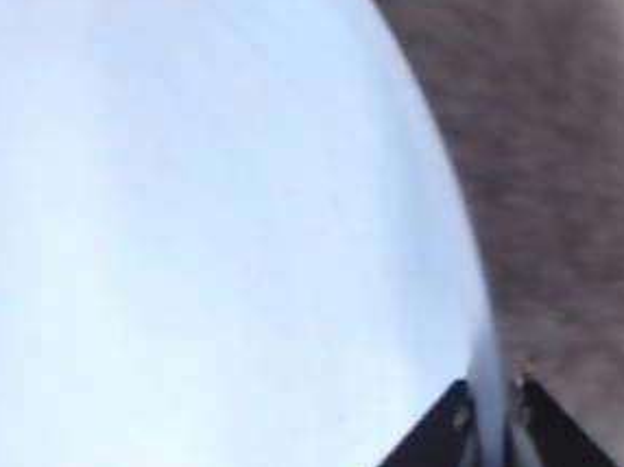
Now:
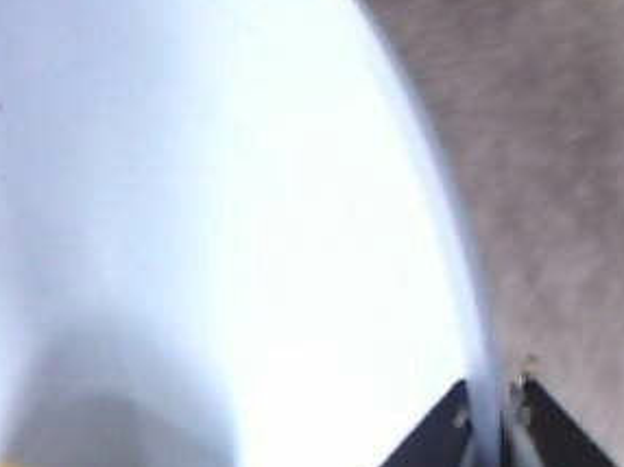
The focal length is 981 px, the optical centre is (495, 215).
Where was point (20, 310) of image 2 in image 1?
out of view
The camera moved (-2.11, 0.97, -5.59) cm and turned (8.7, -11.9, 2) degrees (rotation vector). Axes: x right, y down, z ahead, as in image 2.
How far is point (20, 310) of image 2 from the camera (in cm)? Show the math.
Same point in image 1: out of view, so can't triangulate
Depth by eye ≈ 19.6 cm
